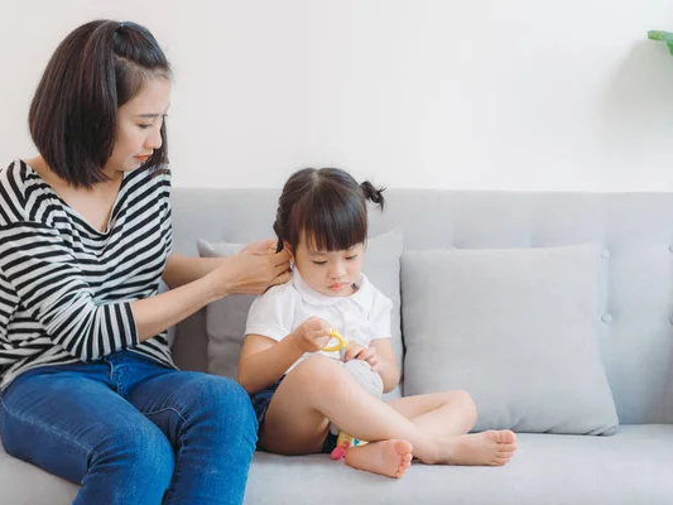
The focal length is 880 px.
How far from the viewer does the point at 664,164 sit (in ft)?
8.04

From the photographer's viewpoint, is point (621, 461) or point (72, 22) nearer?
point (621, 461)

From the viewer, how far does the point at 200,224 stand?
209 centimetres

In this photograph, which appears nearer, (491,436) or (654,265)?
(491,436)

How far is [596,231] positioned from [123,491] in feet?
4.29

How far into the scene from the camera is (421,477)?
5.05 ft

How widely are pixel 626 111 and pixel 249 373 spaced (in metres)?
1.35

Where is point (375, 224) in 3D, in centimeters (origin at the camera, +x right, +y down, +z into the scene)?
(9, -7, 212)

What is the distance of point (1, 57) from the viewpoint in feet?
7.60

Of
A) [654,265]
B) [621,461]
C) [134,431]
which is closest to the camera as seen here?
[134,431]

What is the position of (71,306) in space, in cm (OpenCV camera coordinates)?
(-48, 10, 159)

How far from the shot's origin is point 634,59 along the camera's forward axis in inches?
94.9

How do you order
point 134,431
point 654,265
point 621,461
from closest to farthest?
point 134,431 < point 621,461 < point 654,265

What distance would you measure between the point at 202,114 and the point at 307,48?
1.08ft

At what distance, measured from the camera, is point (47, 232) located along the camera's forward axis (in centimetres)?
161

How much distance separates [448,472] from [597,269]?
72 cm

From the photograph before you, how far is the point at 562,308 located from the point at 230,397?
33.0 inches

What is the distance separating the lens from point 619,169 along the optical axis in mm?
2437

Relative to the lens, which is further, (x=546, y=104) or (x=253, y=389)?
(x=546, y=104)

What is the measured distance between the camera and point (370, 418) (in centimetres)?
156

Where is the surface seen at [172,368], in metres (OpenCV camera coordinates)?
(-0.34, 0.24, 1.82)

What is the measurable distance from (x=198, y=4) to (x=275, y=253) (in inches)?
34.3

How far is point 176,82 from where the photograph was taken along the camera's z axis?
2.32 m
